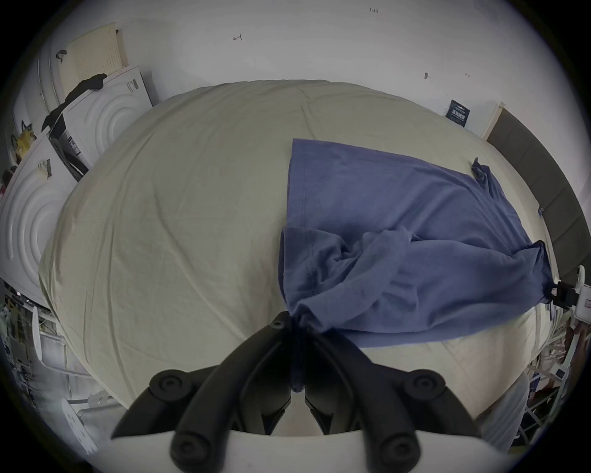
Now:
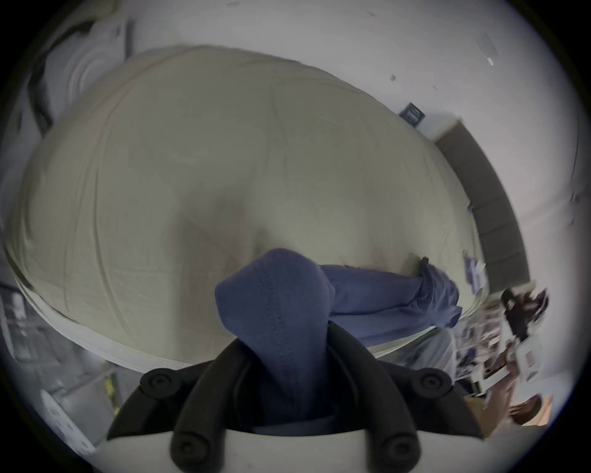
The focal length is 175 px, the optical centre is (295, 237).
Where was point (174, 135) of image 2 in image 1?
[208, 164]
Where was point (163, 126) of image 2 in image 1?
[196, 154]
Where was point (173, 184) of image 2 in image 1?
[205, 233]
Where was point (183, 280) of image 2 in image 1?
hidden
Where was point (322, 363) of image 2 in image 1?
on the gripper
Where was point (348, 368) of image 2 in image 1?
on the gripper
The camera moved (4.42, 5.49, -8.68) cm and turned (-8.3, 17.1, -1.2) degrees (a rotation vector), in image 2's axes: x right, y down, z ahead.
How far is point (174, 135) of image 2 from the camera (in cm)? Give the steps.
In image 1: (208, 164)
Lens distortion: too large to triangulate
Depth by eye ≈ 26.7 cm
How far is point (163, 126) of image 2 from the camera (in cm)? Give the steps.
In image 1: (196, 154)
Lens distortion: too large to triangulate
Depth by eye ≈ 26.7 cm
